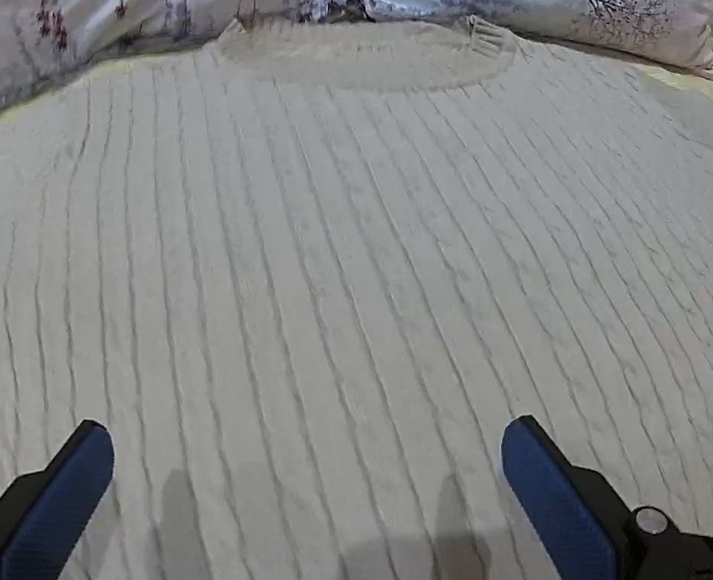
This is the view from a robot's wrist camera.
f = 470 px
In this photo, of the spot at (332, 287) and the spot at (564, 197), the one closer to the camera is the spot at (332, 287).
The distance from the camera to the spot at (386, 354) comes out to 158 mm.
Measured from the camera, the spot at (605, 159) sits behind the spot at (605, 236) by 38 mm.
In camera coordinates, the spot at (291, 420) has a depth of 142 mm.
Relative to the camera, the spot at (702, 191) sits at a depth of 232 mm.
